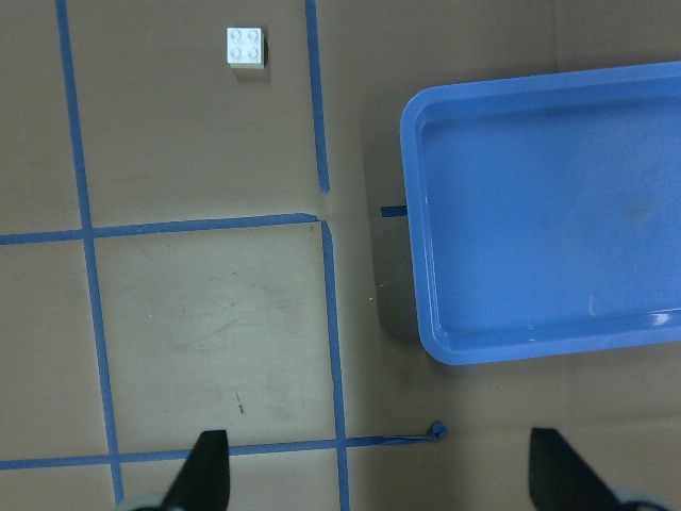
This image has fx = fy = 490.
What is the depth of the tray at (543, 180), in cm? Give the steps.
Physical size: about 26.6 cm
Edges: (538, 76), (564, 353)
Size in pixels = sqrt((564 - 538)^2 + (353 - 76)^2) = 278 px
Depth = focal length * physical size / size in pixels = 490 * 26.6 / 278 = 46.9 cm
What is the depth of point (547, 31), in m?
0.481
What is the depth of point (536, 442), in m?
0.140
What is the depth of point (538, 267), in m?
0.503
